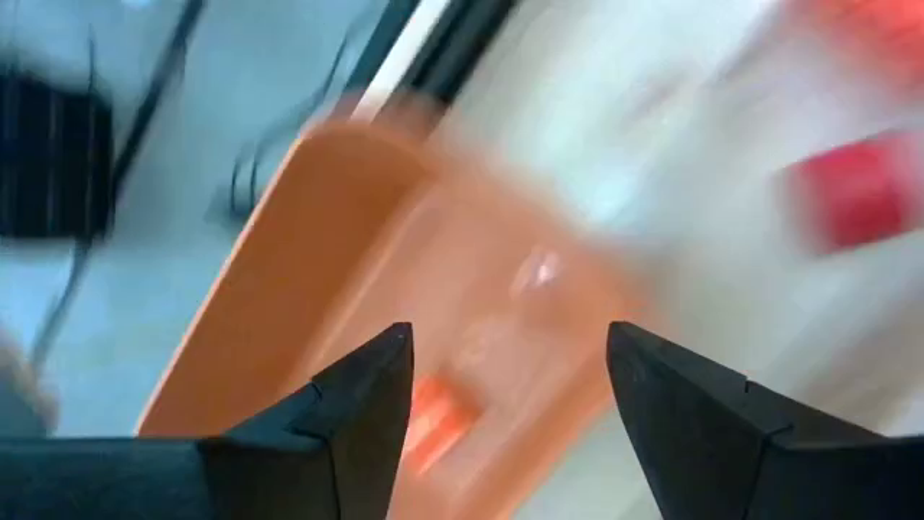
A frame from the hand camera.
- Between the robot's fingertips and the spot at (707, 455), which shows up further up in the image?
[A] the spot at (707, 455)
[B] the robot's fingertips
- [B]
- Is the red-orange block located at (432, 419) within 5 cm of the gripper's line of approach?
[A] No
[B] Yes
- [A]
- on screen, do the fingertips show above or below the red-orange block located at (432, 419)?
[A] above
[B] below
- [A]
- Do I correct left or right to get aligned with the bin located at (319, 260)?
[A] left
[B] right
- [A]
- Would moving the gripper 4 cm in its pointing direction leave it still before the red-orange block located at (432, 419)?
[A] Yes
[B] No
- [A]
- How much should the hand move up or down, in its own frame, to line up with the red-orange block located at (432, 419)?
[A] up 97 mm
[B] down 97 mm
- [B]
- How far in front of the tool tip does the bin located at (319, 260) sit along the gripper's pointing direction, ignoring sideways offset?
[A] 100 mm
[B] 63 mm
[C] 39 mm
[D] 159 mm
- [A]
